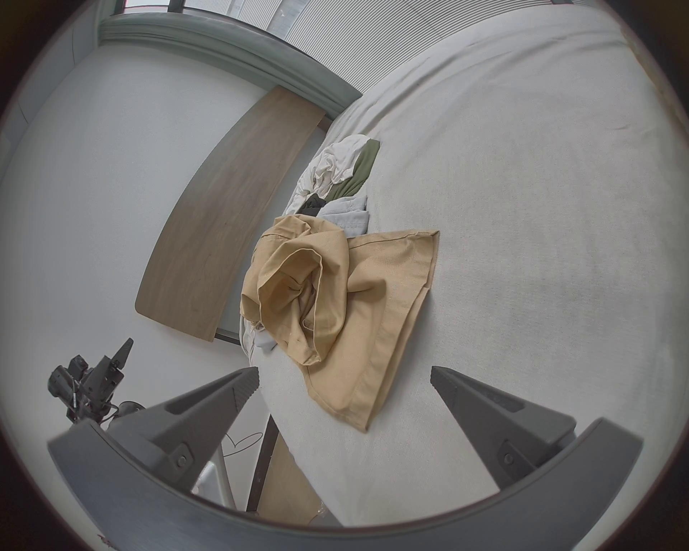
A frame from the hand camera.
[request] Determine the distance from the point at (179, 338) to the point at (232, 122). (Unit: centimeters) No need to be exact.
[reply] 116 centimeters.
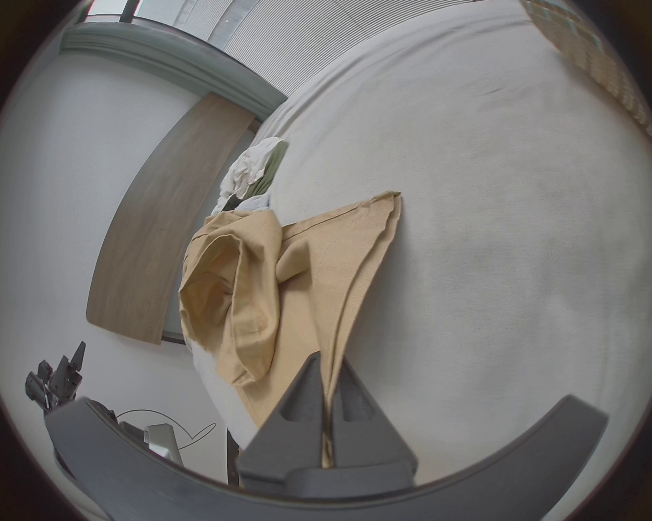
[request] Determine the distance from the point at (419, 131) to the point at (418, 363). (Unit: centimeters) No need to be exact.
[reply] 19 centimeters.
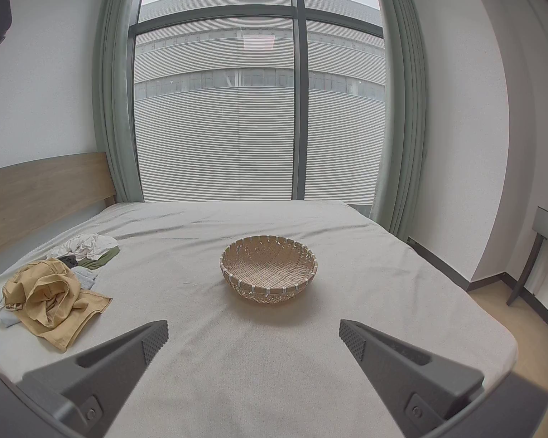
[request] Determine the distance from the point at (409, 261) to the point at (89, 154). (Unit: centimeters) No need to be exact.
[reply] 208 centimeters.
